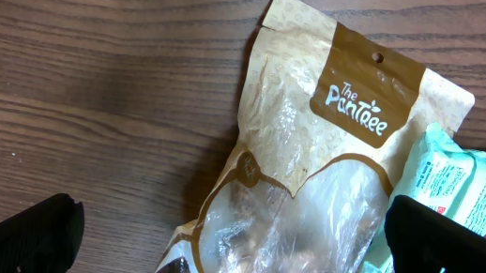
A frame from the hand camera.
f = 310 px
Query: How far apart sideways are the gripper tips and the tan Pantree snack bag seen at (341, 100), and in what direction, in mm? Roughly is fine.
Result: right by 71
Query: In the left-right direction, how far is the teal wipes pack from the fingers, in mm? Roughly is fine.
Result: right by 146
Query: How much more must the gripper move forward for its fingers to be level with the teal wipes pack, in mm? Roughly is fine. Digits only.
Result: 73
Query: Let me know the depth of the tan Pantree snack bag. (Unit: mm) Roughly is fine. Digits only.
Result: 182
